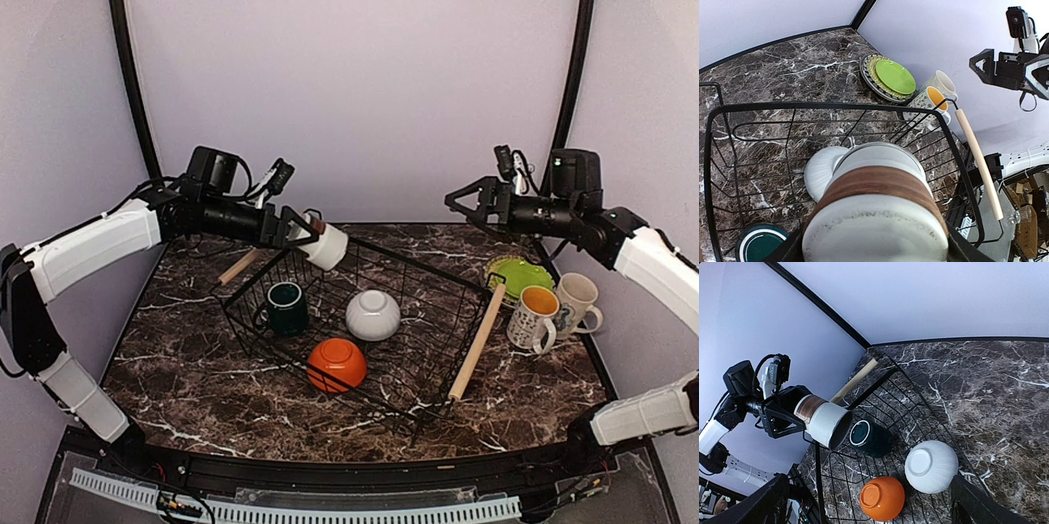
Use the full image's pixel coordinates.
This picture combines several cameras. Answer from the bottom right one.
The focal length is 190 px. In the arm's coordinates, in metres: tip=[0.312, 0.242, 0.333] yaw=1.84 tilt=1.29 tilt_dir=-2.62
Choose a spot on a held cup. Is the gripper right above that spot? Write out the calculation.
Held cup: pixel (824, 420)
Spot straight below the gripper: (977, 507)
Offset right in the picture ≈ -0.136 m
Offset up in the picture ≈ 0.136 m
Picture right, in the arm's axes = (cos(yaw), sin(yaw)) = (cos(1.84), sin(1.84)) = (-0.266, 0.964)
Picture up, in the arm's axes = (-sin(yaw), cos(yaw)) = (-0.964, -0.266)
Move = offset right * picture right + offset up * picture up = -0.136 * (-0.266, 0.964) + 0.136 * (-0.964, -0.266) = (-0.095, -0.167) m
Target = tip + move = (0.312, 0.242) + (-0.095, -0.167) = (0.217, 0.075) m
Length of the move = sqrt((-0.095)^2 + (-0.167)^2) = 0.192 m
Lined up (within 0.02 m)? 0.192 >= 0.02, so no
